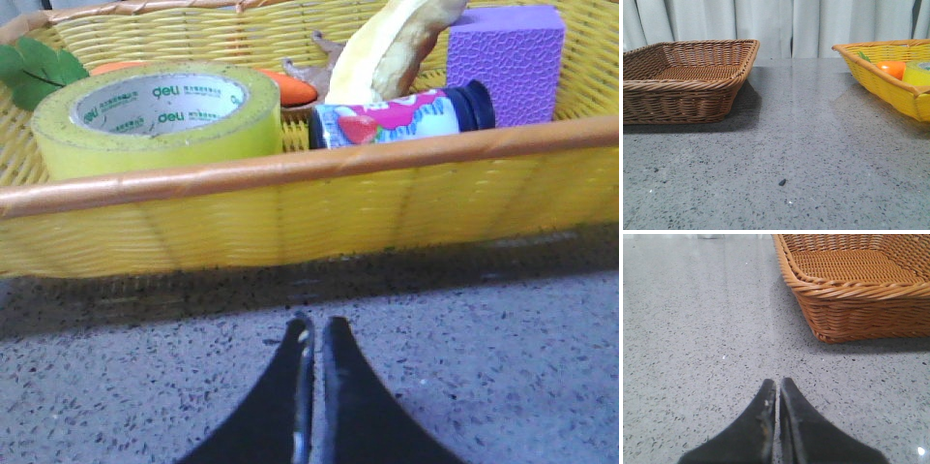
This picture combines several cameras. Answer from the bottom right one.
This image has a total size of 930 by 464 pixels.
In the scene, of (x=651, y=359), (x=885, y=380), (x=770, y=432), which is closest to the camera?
(x=770, y=432)

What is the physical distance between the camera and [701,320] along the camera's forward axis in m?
0.263

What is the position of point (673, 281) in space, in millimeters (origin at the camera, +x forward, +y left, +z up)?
(360, 156, 87)

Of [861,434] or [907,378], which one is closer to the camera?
[861,434]

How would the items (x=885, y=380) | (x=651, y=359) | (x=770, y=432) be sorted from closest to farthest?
(x=770, y=432), (x=885, y=380), (x=651, y=359)

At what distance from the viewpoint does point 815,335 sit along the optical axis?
23.1cm

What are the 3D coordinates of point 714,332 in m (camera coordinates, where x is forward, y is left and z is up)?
(0.244, 0.064, 0.007)

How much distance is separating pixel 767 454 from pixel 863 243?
1.590 ft

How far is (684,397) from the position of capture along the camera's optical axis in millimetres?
174

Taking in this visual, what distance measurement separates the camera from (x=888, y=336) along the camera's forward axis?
223 millimetres

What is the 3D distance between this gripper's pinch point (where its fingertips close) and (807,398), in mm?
62

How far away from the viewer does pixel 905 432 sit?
15.0 centimetres

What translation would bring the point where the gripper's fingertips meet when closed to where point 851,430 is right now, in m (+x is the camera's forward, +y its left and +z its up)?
(0.035, -0.048, -0.025)

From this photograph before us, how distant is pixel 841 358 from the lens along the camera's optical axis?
8.30 inches

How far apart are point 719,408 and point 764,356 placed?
64 millimetres

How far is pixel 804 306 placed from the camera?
21.1 cm

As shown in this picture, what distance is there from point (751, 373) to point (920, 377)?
0.135 meters

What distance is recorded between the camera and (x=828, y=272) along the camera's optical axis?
14.31 inches

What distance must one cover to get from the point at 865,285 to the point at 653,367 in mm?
181

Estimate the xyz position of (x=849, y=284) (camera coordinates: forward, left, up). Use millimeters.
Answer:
(172, -53, 40)

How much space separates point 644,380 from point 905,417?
0.193 metres

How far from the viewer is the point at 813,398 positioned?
17.3cm

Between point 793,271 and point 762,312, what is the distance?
93mm

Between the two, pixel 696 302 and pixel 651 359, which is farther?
pixel 696 302

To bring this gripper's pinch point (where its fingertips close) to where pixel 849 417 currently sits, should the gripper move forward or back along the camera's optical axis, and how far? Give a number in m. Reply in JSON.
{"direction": "forward", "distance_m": 0.043}

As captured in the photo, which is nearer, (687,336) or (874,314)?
(874,314)

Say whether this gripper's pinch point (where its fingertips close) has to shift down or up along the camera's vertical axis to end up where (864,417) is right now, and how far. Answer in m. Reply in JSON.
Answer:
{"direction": "down", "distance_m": 0.019}
